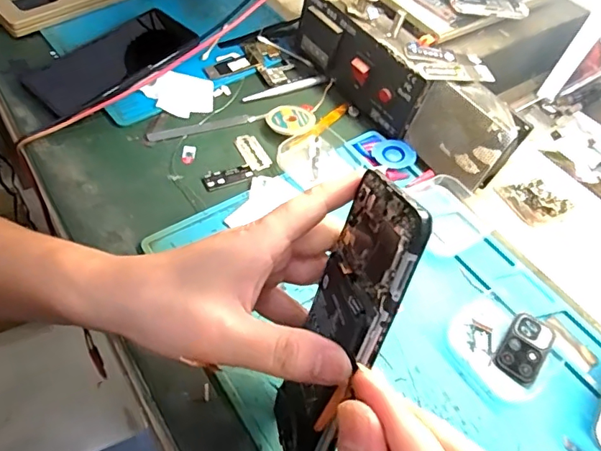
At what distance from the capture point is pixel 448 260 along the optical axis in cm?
40.4

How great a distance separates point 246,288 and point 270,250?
0.070 ft

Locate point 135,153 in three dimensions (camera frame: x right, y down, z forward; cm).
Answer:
(-14.6, -6.4, 41.8)

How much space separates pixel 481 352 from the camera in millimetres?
371

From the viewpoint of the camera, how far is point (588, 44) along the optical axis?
505 mm

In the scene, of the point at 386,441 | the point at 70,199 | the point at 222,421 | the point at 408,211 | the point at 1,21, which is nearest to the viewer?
the point at 386,441

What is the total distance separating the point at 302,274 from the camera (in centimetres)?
29.6

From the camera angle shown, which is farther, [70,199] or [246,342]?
[70,199]

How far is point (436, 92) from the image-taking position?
16.45 inches

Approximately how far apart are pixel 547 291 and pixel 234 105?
12.23 inches

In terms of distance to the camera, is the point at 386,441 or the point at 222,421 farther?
the point at 222,421

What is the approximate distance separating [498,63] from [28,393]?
1015mm

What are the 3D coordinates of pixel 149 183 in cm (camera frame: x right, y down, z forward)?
(-12.7, -3.7, 40.3)

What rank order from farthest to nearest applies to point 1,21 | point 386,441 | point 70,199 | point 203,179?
1. point 1,21
2. point 203,179
3. point 70,199
4. point 386,441

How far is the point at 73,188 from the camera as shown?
38.3 cm

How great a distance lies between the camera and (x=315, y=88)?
1.683ft

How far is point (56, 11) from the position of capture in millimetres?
486

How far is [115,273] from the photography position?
0.248 meters

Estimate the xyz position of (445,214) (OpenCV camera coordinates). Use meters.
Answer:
(0.121, -0.013, 0.437)

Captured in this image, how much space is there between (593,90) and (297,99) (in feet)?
1.117

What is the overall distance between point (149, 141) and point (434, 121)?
25.5 centimetres

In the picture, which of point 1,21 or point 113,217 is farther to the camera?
point 1,21

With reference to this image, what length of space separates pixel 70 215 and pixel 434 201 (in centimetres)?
30.3
